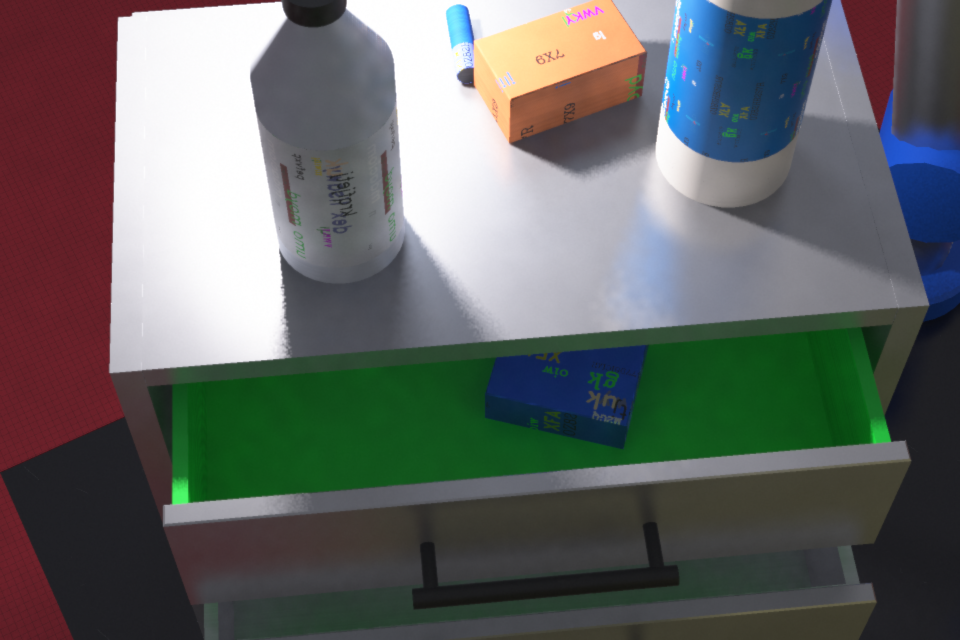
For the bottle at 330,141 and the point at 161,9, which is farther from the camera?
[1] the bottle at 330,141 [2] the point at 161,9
2

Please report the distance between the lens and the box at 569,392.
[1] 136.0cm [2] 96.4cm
2

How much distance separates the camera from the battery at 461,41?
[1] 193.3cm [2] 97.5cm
2

